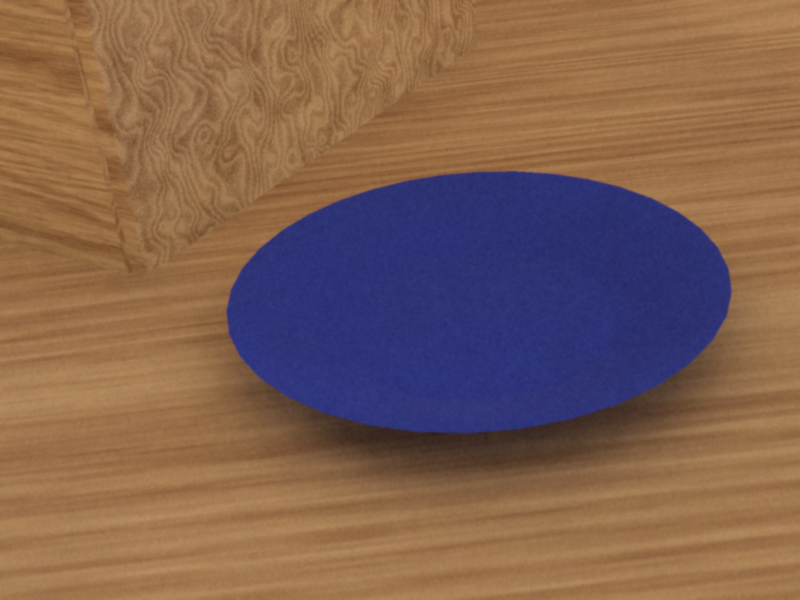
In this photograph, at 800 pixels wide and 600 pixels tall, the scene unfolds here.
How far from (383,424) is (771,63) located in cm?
41.6

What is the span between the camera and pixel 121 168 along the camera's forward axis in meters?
0.517

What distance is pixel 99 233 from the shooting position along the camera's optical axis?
1.781 ft

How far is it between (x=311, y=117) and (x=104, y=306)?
0.167 metres

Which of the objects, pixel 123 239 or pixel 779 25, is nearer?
pixel 123 239

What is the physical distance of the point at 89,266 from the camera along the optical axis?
21.94 inches

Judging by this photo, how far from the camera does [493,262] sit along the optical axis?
1.698 ft

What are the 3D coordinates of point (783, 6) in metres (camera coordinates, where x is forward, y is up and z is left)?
(0.778, 0.193, -0.252)

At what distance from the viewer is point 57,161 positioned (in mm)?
533

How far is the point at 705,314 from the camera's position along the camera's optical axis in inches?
17.25

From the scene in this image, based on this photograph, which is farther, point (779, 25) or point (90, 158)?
point (779, 25)

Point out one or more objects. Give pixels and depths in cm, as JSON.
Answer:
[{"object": "plate", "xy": [479, 301], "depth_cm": 49.1}]

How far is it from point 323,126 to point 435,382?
0.782ft

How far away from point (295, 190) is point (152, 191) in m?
0.092

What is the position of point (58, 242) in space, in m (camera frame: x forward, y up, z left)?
(0.564, 0.027, 0.163)

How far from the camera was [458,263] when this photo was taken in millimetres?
520

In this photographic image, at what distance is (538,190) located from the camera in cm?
54.1

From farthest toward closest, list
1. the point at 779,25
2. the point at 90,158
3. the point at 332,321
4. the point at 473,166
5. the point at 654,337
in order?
the point at 779,25 > the point at 473,166 > the point at 90,158 > the point at 332,321 > the point at 654,337
